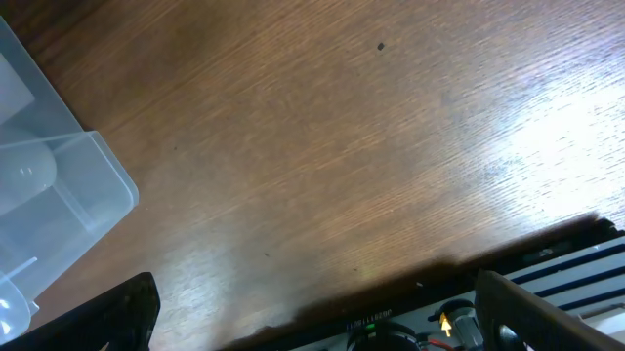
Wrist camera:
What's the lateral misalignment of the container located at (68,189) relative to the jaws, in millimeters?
224 mm left to line up with the container located at (68,189).

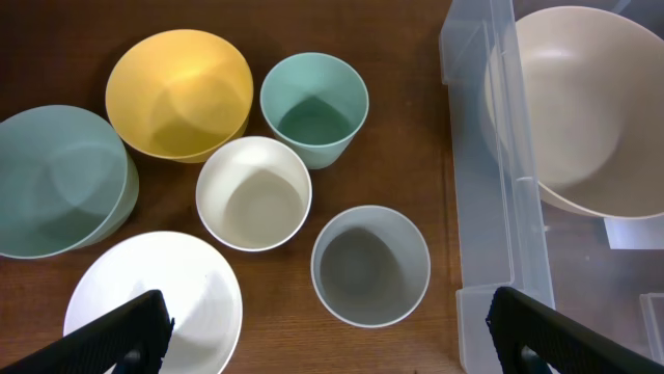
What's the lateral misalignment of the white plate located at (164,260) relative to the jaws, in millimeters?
134 mm left to line up with the white plate located at (164,260).

